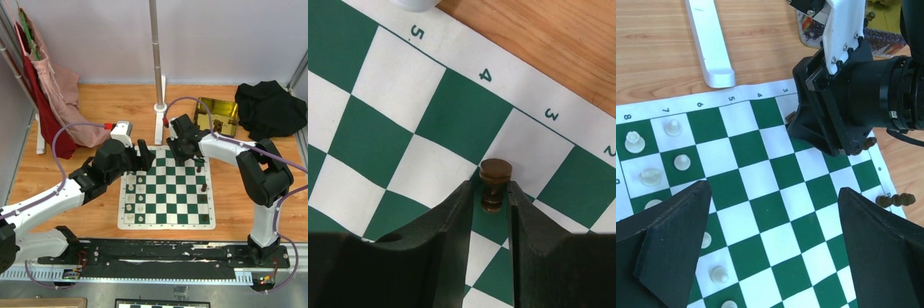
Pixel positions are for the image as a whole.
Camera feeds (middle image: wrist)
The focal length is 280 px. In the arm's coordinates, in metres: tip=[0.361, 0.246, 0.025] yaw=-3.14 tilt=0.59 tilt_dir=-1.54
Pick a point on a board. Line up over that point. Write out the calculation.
Board: pixel (391, 83)
Spot straight below the gripper: (489, 188)
Offset right in the image ≈ -0.047 m
Offset up in the image ≈ 0.055 m
Image right, in the arm's axes = (cos(yaw), sin(yaw)) = (cos(-3.14), sin(-3.14)) = (-1.000, -0.002)
Image up, in the arm's axes = (-sin(yaw), cos(yaw)) = (0.002, -1.000)
Move = offset right × image right + offset up × image up = -0.047 × (-1.000, -0.002) + 0.055 × (0.002, -1.000) = (0.047, -0.055) m
Goal = tip + move = (0.361, 0.246) + (0.047, -0.055) = (0.408, 0.191) m
Length of the move = √(0.047² + (-0.055)²) = 0.072 m
Lined up before the move (within 0.02 m)? 0.072 ≥ 0.02, so no
